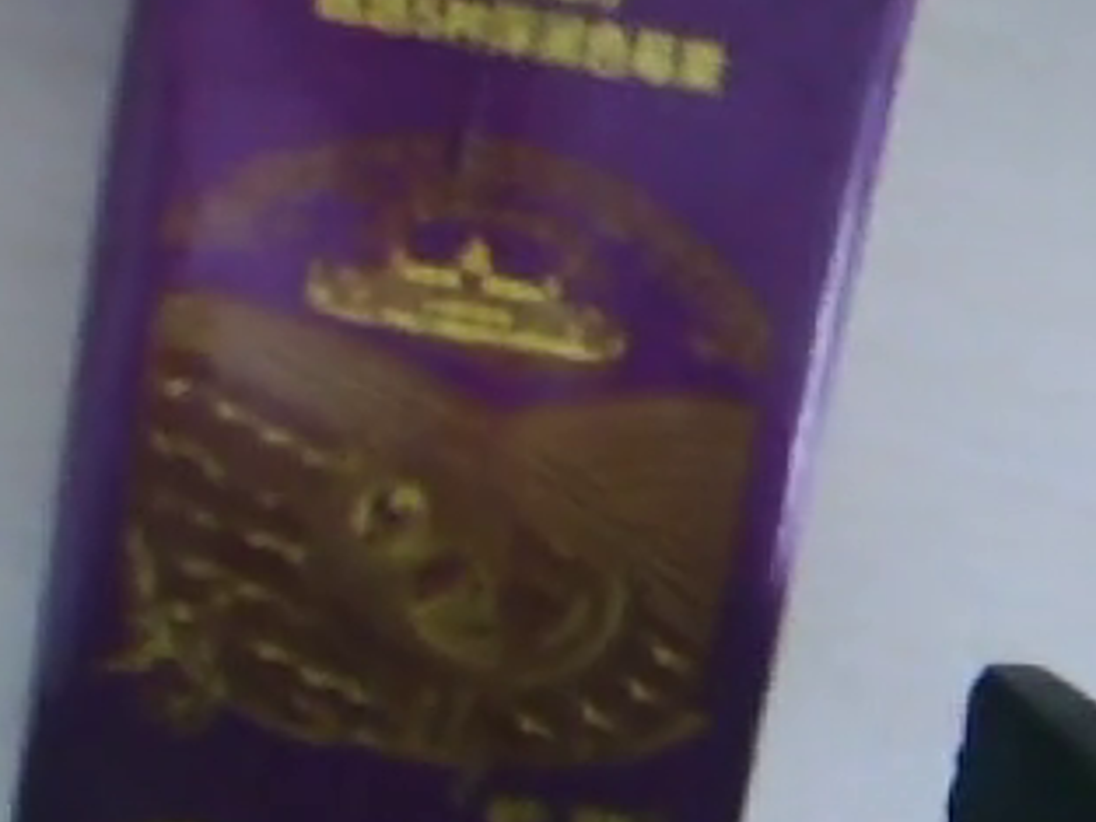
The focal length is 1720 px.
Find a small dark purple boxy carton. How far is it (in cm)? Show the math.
Location: (495, 159)
Endpoints: (76, 463), (778, 613)
Span in the image = sqrt((778 - 76)^2 + (613 - 463)^2) = 718 px
Real span ≈ 4.6 cm
Distance = focal length * real span / span in the image = 1720 * 4.6 / 718 = 11.0 cm
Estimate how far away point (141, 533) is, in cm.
10.9
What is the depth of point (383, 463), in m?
0.11
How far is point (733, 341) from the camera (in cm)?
11.0
